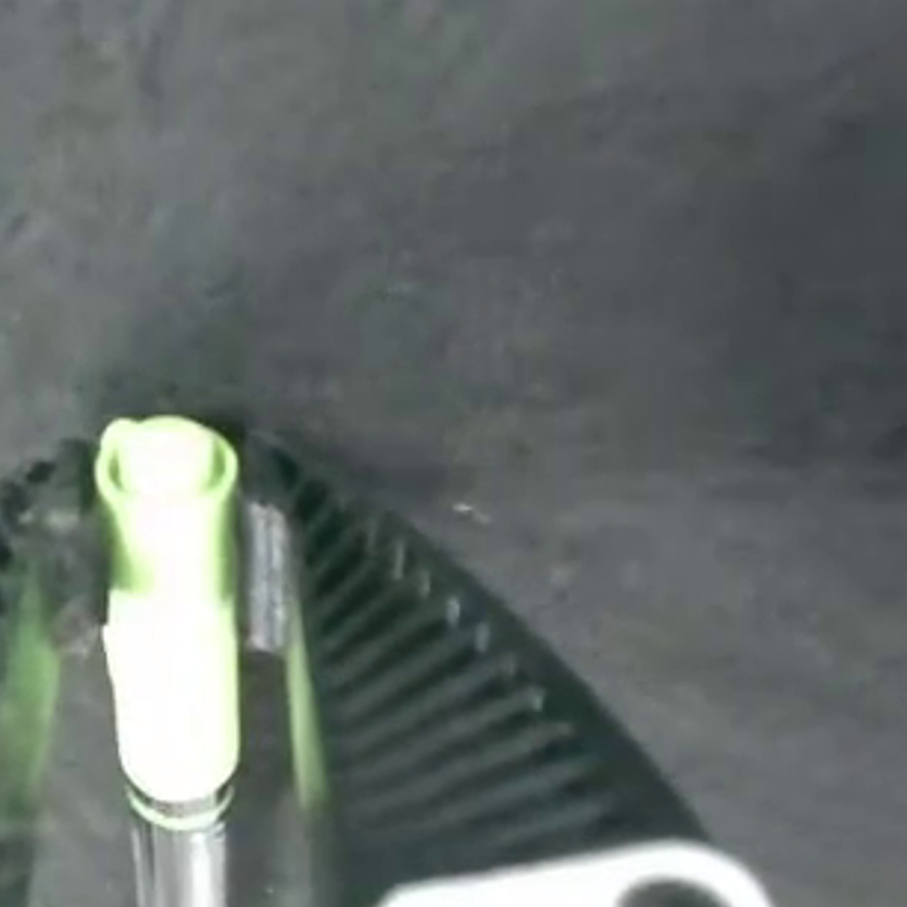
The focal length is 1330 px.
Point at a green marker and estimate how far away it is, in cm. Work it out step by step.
Location: (167, 469)
Opposite edges: (117, 725), (239, 723)
Size in pixels = sqrt((239 - 117)**2 + (725 - 723)**2) = 122 px
Real size ~ 1.2 cm
Distance = focal length * real size / size in pixels = 1330 * 1.2 / 122 = 13.1 cm
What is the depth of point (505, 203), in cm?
11.2
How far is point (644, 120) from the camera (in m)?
0.11
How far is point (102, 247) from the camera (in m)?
0.12
